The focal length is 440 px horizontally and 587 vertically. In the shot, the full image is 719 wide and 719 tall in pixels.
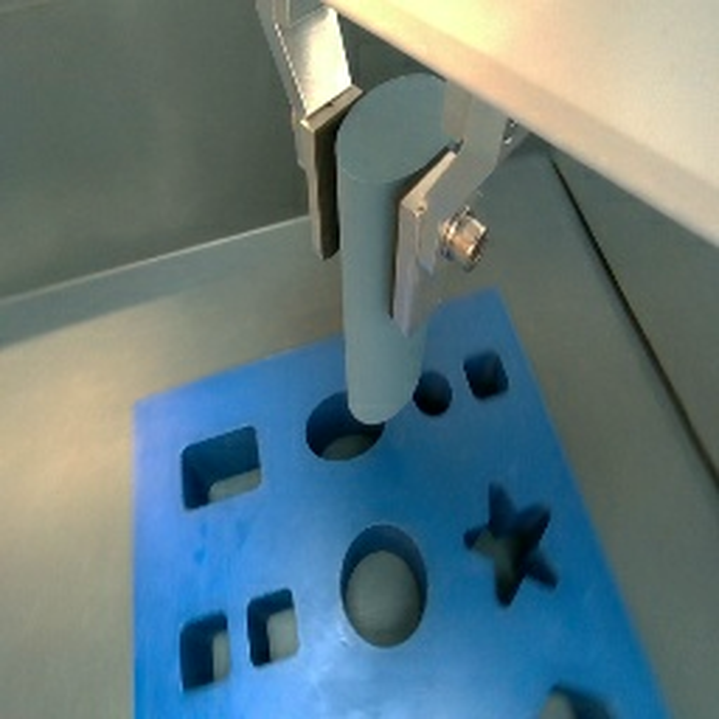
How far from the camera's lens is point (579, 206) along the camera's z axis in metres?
0.356

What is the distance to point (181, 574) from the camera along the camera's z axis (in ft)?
0.719

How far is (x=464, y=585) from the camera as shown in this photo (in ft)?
0.694

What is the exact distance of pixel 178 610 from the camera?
0.213m

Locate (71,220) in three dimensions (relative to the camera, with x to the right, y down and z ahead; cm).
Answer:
(-21.3, -7.9, 33.0)

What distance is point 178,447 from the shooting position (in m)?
0.245

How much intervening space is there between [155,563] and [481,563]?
0.538 feet

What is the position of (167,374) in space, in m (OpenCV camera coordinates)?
(-0.136, 0.009, 0.322)

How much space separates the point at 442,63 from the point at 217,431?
0.207 meters

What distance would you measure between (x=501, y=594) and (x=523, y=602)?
0.152 ft

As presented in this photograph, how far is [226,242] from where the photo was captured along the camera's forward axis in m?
0.368

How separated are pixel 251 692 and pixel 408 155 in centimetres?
18.5

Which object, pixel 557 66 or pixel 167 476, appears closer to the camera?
pixel 557 66

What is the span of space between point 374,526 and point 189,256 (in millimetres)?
239

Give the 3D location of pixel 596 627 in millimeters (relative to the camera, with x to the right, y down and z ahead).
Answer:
(114, 94, 202)

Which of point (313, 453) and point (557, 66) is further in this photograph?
point (313, 453)

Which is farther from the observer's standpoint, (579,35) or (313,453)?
(313,453)

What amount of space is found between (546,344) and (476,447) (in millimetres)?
118

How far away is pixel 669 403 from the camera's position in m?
0.296

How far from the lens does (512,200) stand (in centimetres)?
37.2

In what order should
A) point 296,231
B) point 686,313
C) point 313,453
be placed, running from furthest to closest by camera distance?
point 296,231
point 686,313
point 313,453

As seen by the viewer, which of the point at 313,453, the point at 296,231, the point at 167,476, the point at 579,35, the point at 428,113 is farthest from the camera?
the point at 296,231

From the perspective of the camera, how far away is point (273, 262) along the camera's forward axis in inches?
14.05
